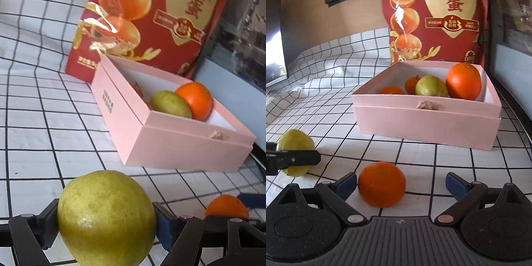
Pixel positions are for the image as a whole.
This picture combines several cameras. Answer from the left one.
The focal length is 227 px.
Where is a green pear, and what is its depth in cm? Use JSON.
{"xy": [106, 218], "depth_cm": 10.3}
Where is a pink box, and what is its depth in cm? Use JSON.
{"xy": [180, 146], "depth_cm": 23.7}
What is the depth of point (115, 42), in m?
0.357
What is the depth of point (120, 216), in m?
0.105
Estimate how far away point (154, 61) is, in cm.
38.0
